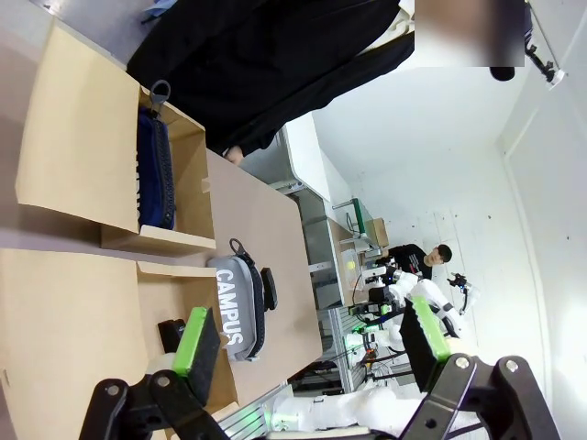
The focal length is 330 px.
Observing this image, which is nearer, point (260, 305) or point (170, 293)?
point (170, 293)

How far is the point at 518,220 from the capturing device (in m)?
2.925

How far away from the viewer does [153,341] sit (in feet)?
1.581

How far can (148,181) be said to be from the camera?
463 mm

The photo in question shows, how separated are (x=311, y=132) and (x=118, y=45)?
1.263 m

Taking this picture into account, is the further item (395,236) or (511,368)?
(395,236)

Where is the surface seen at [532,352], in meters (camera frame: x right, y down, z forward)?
(2.460, 1.315, 2.617)

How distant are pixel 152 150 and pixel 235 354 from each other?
0.422m

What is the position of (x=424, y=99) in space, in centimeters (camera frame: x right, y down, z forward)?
(108.8, -104.4, 249.4)

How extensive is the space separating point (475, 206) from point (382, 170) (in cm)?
108.1

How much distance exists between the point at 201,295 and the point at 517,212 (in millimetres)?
3475

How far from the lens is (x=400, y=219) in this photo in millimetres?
3354

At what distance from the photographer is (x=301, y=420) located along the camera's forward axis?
933 millimetres

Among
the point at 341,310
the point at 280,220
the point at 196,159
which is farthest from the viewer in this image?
the point at 341,310

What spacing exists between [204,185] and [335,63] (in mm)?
412

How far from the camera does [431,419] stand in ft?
0.236

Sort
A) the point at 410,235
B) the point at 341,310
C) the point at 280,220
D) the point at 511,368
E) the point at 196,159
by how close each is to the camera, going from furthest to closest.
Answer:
the point at 410,235 > the point at 341,310 > the point at 280,220 > the point at 196,159 > the point at 511,368

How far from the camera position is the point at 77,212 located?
0.999ft

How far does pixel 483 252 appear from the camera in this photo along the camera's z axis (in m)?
3.002

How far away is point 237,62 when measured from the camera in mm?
661

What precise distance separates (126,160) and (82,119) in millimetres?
90

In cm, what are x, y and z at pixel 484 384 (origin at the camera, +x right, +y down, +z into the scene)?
(6.0, 5.0, 8.4)

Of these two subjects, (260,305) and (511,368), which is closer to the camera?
(511,368)
